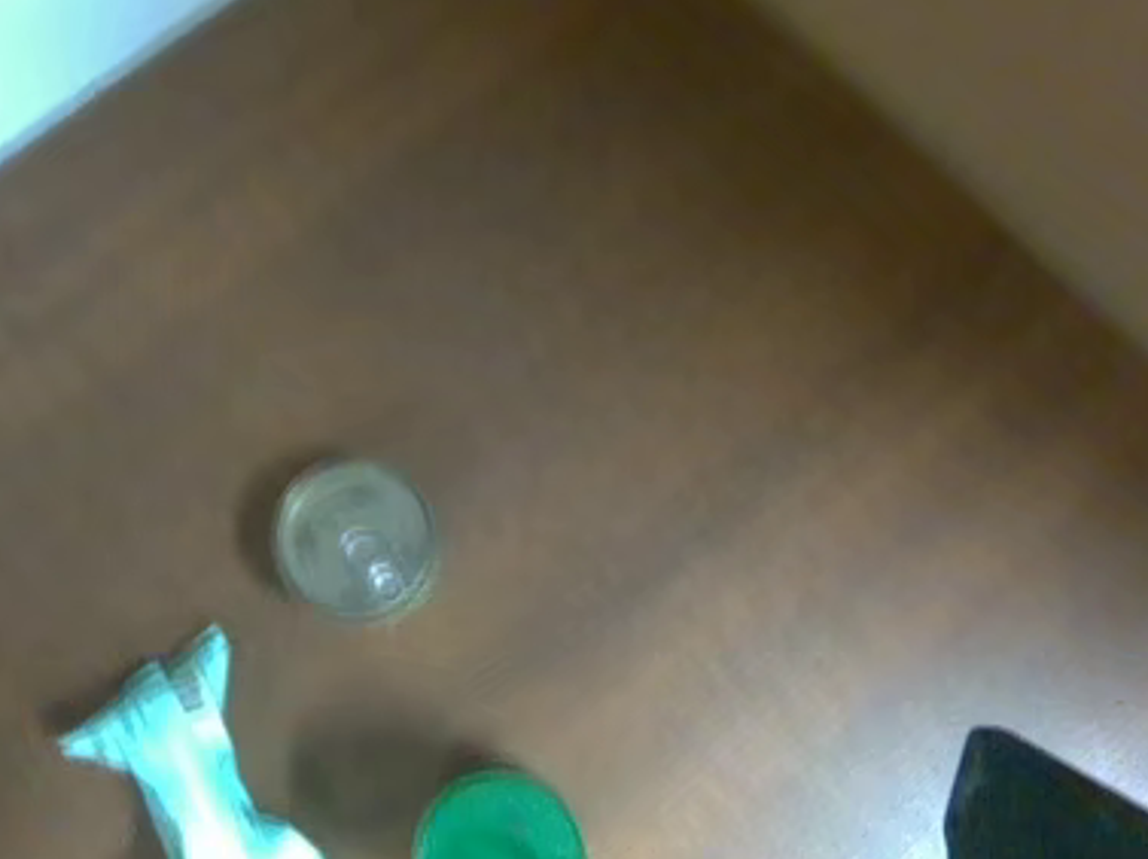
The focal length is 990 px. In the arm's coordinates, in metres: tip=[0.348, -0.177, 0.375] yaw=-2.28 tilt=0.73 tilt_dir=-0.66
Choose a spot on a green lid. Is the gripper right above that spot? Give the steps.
Green lid: pixel (497, 851)
Spot straight below the gripper: (486, 735)
Error right in the image ≈ 0.005 m
Error up in the image ≈ -0.042 m
Image right, in the arm's axes = (cos(yaw), sin(yaw)) = (cos(-2.28), sin(-2.28)) = (-0.651, -0.759)
Image up, in the arm's axes = (-sin(yaw), cos(yaw)) = (0.759, -0.651)
Move = error right · image right + error up · image up = 0.005 · (-0.651, -0.759) + (-0.042) · (0.759, -0.651) = (-0.035, 0.024) m
Target = tip + move = (0.348, -0.177) + (-0.035, 0.024) = (0.313, -0.153) m
Distance to move = √((-0.035)² + 0.024²) = 0.042 m
Lined up (within 0.02 m)? 0.042 ≥ 0.02, so no
